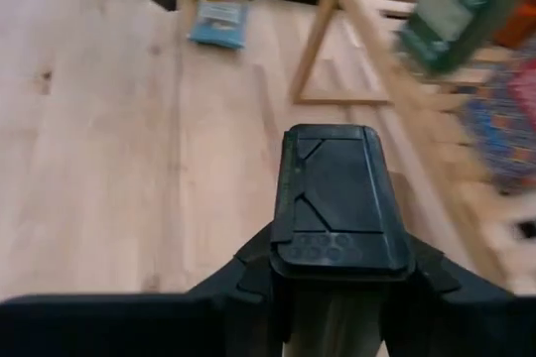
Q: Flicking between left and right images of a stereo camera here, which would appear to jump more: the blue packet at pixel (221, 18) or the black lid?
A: The black lid.
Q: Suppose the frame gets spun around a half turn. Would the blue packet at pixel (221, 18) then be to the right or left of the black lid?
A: Right.
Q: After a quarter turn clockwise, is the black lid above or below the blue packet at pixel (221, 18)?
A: Below.
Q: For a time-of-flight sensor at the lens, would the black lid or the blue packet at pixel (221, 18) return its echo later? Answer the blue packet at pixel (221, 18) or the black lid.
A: The blue packet.
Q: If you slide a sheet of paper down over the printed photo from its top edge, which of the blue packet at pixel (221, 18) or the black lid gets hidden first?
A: The blue packet.
